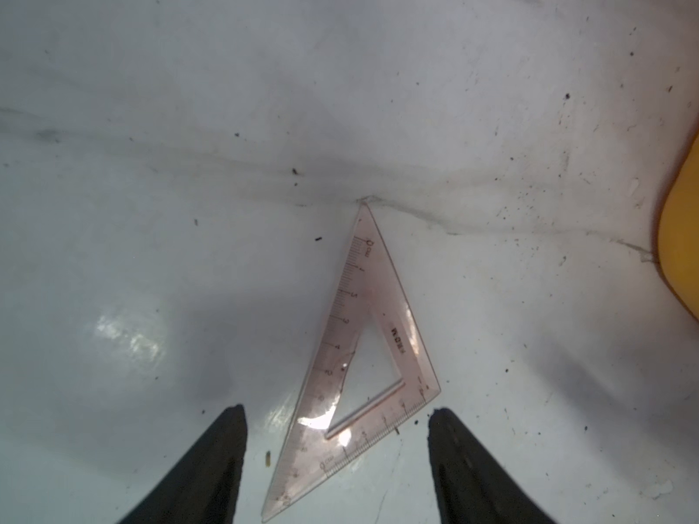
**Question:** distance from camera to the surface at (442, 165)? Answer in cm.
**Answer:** approximately 12.7 cm

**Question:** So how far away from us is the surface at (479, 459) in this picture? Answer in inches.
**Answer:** approximately 2.9 in

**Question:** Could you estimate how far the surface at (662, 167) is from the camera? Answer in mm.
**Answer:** approximately 174 mm

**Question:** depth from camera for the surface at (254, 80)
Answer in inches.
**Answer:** approximately 3.9 in

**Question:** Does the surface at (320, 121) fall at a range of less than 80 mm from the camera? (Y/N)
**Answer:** N

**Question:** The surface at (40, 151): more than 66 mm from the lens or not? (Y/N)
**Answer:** Y

